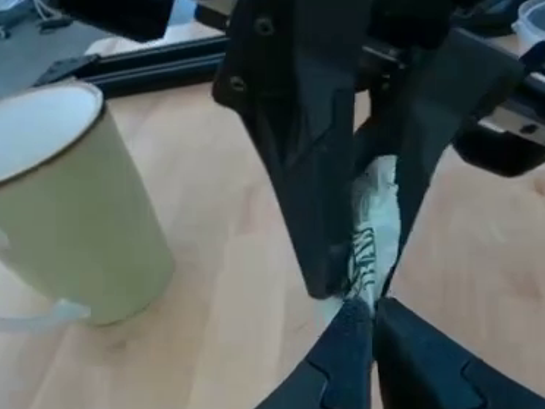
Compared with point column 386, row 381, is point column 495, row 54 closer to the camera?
no
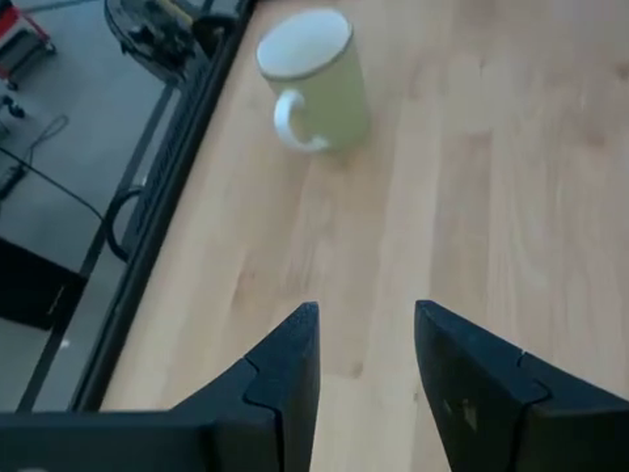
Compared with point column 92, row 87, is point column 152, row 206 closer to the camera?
yes
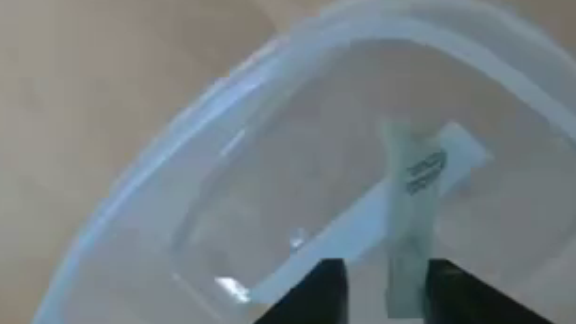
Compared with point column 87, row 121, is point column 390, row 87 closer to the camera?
yes
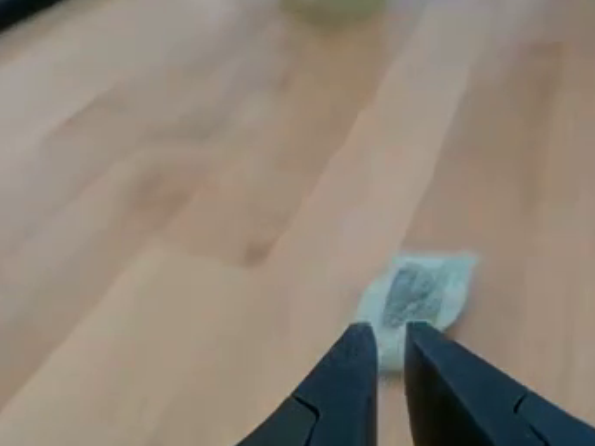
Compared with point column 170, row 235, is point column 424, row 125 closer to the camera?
no
